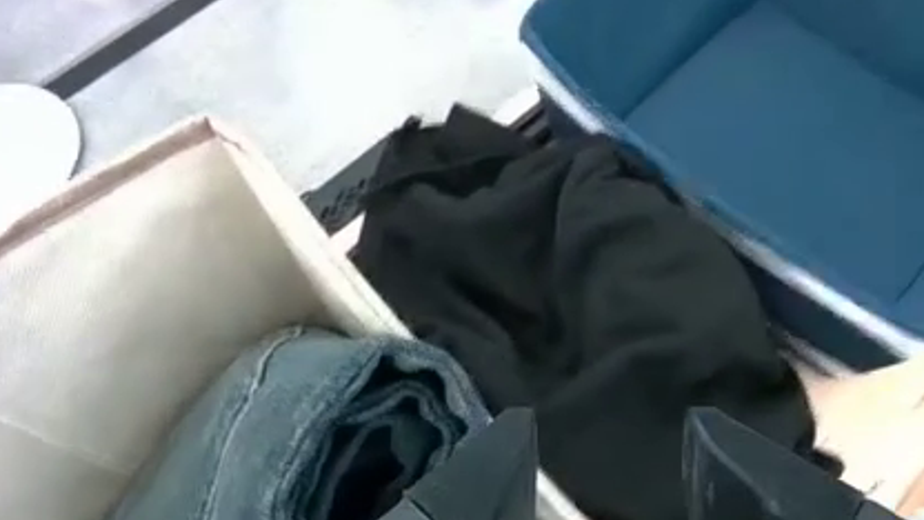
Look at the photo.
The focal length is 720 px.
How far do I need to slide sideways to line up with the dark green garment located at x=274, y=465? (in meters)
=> 0.079 m left
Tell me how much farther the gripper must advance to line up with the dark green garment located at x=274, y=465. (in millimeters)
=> About 60 mm
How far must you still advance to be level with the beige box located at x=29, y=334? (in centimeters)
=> About 15.1 cm
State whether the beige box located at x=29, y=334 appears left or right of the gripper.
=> Left
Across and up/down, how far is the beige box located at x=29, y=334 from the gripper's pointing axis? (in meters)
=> 0.204 m left, 0.041 m down
